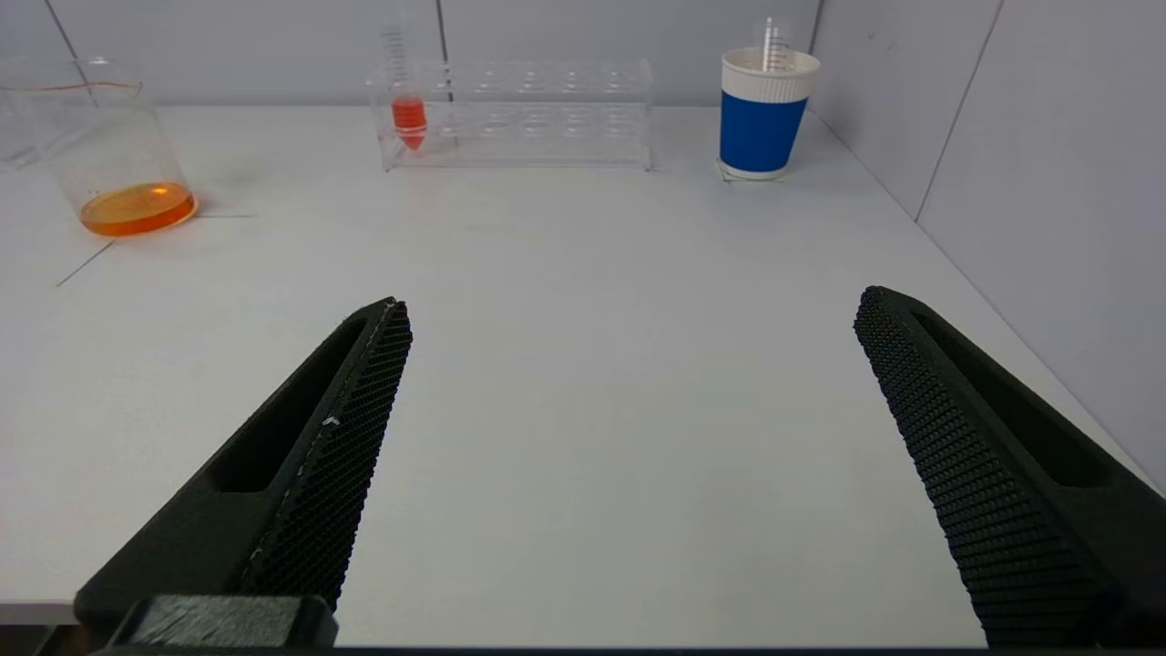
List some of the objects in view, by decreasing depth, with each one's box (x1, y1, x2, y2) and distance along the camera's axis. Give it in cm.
- clear test tube rack: [367, 59, 652, 170], 54.5 cm
- clear plastic tube: [381, 5, 427, 151], 50.2 cm
- clear plastic tube: [759, 16, 793, 71], 49.8 cm
- blue paper cup: [719, 47, 820, 180], 45.9 cm
- clear plastic beaker: [0, 58, 198, 236], 38.1 cm

